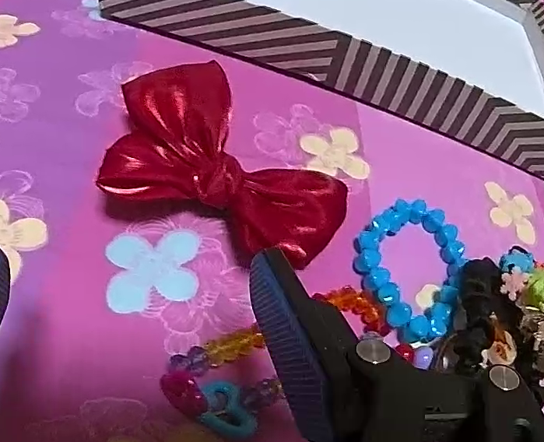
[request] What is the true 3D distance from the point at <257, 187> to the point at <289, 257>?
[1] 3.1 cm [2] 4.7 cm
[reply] [1]
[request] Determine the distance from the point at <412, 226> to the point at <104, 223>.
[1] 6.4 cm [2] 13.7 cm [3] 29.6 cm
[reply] [2]
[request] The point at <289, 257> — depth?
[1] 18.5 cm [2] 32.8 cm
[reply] [1]
